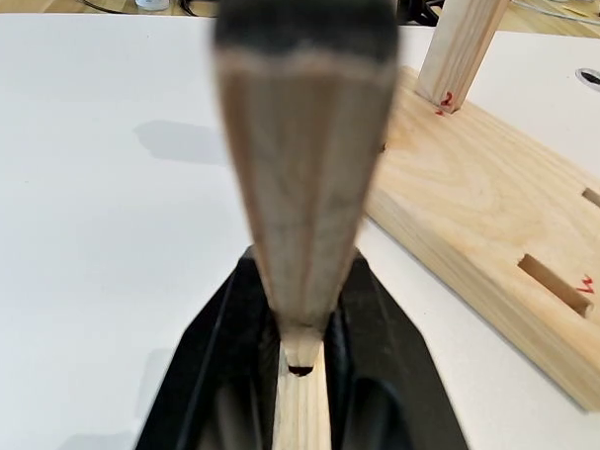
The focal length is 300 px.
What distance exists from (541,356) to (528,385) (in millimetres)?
15

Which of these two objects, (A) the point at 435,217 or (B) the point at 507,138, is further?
(B) the point at 507,138

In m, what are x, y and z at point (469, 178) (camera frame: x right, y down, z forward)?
(0.107, -0.029, 0.189)

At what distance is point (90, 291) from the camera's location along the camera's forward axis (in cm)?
15.6

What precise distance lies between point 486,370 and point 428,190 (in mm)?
100

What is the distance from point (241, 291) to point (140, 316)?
112 mm

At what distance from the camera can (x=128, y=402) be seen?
12.8 cm

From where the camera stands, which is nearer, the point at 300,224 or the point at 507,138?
the point at 300,224

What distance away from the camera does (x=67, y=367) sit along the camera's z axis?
0.440 feet

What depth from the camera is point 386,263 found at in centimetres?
17.5

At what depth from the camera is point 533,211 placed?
0.579 ft

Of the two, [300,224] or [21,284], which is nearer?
[300,224]

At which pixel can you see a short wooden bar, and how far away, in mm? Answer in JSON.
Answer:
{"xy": [305, 178], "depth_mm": 37}

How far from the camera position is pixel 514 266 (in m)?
0.151

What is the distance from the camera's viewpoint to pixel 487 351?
0.491 feet

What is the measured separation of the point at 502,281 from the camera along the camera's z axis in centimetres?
14.5

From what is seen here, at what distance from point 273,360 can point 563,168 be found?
9.60 inches

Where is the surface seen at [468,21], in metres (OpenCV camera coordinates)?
(0.110, -0.133, 0.199)
